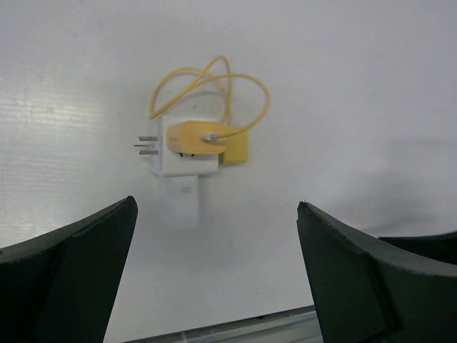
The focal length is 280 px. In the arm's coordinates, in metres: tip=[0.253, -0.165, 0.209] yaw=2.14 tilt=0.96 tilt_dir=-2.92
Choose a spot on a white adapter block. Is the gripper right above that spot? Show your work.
White adapter block: at (170, 163)
Spot straight below the gripper: (149, 186)
Gap right in the picture ≈ 0.008 m
Gap up in the picture ≈ 0.026 m
Picture right, in the arm's axes = (cos(yaw), sin(yaw)) = (cos(2.14), sin(2.14)) = (-0.539, 0.842)
Picture up, in the arm's axes = (-sin(yaw), cos(yaw)) = (-0.842, -0.539)
Move = gap right · picture right + gap up · picture up = 0.008 · (-0.539, 0.842) + 0.026 · (-0.842, -0.539) = (-0.026, -0.007) m
New position = tip + move = (0.253, -0.165) + (-0.026, -0.007) = (0.227, -0.172) m
Distance to move = √((-0.026)² + (-0.007)²) = 0.027 m
Lined up (within 0.02 m)? 0.027 ≥ 0.02, so no
